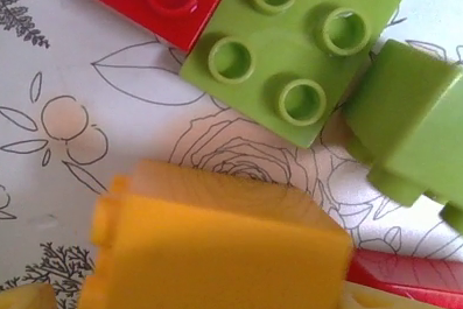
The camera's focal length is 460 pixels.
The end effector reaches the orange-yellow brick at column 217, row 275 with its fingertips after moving 1 centimetre to the right, 2 centimetres up and 1 centimetre back.
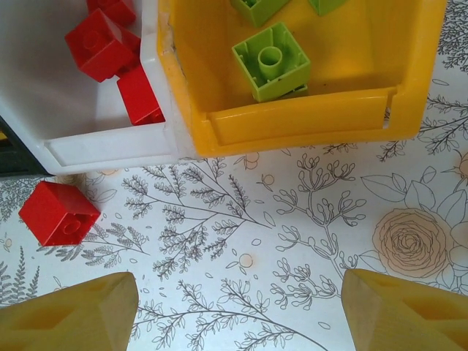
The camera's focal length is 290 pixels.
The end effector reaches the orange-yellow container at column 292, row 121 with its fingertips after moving 3 centimetres to the right, 3 centimetres up and 8 centimetres forward.
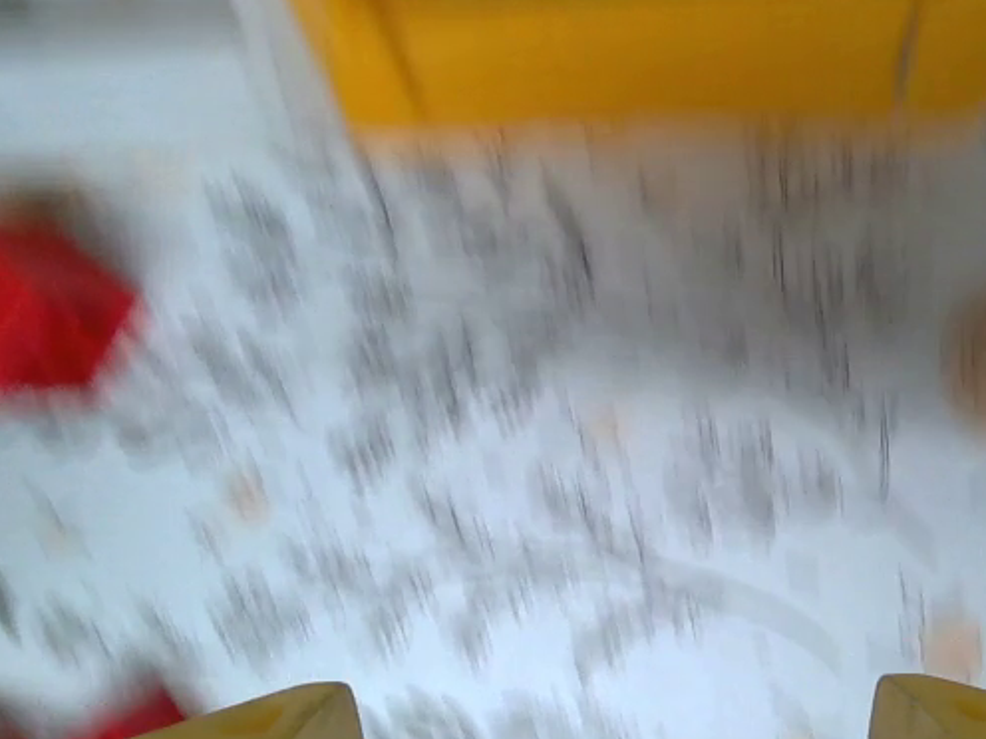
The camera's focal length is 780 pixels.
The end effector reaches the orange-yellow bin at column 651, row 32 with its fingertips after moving 1 centimetre to the right, 8 centimetres up and 8 centimetres forward.
